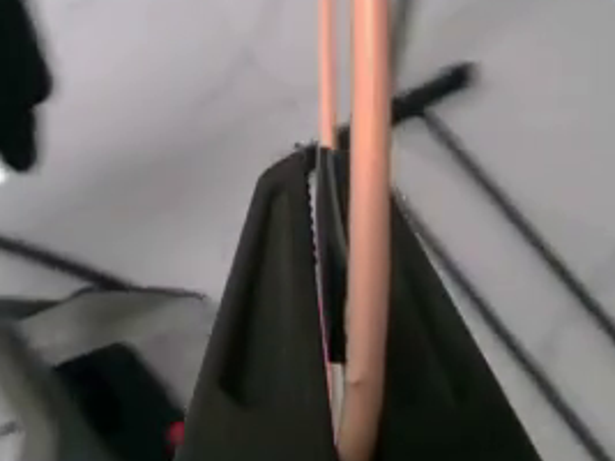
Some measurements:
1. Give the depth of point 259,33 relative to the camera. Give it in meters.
1.379 meters
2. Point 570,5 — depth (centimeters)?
142.2 centimeters
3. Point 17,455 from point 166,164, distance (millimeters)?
877 millimeters
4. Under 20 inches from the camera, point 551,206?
no
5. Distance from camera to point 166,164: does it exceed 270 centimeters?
no
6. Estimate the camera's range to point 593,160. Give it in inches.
50.9 inches
